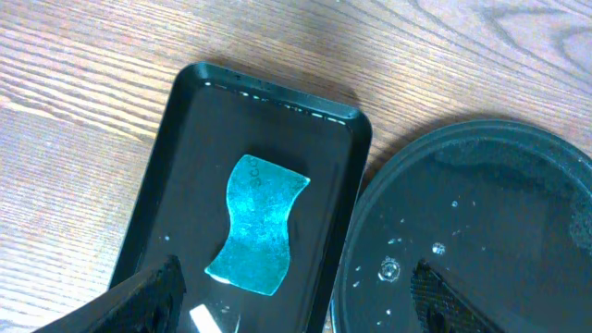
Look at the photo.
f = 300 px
The gripper needs to line up with the rectangular tray at <235, 116>; what side-to-side move does that take? -> 6.4 centimeters left
How far ahead along the tool axis is the rectangular tray at <235, 116> from the TCP? -> 22.8 centimeters
